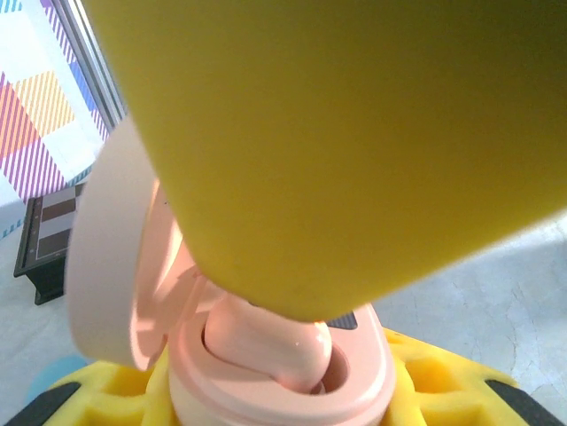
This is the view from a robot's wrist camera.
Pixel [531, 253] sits 320 millimeters from the camera.
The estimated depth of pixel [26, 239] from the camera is 381 millimeters.
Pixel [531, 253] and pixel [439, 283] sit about 96 millimeters from each other.
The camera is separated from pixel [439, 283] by 308 millimeters.
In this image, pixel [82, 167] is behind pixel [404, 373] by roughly 596 millimeters.
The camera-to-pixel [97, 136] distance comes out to 697 millimeters.
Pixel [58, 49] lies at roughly 607 millimeters from the camera.
